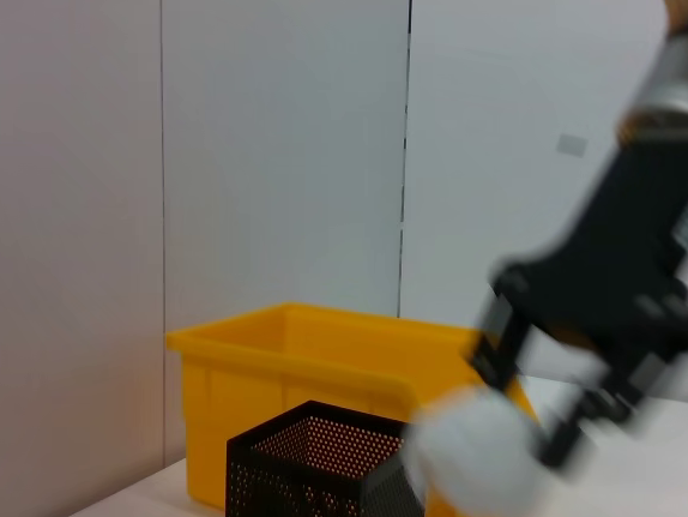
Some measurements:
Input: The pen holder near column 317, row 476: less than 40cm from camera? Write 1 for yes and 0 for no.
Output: 1
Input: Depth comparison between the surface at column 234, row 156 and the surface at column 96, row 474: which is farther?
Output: the surface at column 234, row 156
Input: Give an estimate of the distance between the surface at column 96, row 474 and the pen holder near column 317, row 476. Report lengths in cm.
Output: 27.2cm
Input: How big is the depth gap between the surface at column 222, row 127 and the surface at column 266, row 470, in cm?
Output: 27.4cm
